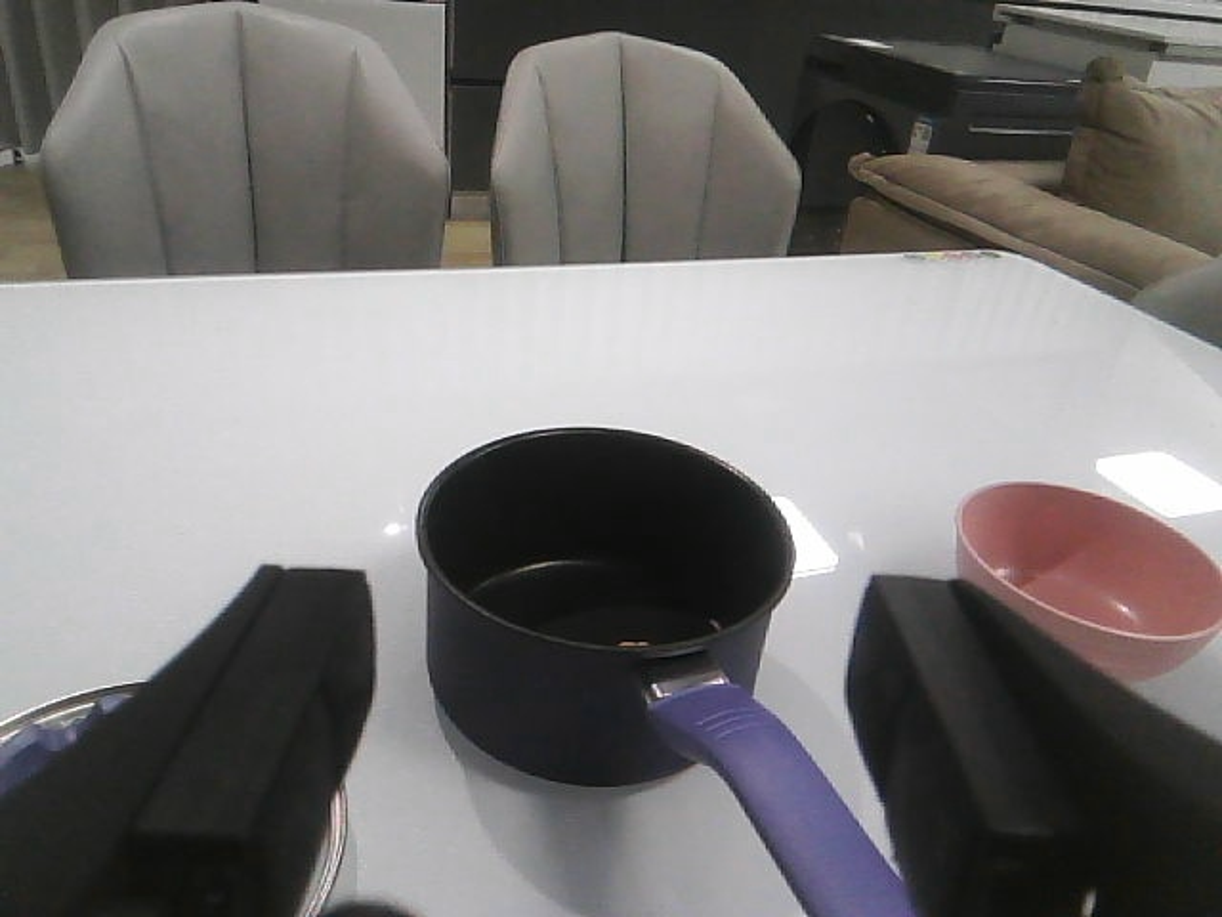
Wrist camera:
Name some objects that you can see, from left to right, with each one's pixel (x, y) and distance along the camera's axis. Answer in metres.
dark blue object: [33, 746]; 0.343 m
gray upholstered chair: [231, 136]; 1.226 m
black saucepan: [602, 602]; 0.501 m
gray upholstered chair: [610, 146]; 1.377 m
dark blue object: [827, 860]; 0.279 m
black appliance: [858, 94]; 2.173 m
pink bowl: [1116, 585]; 0.535 m

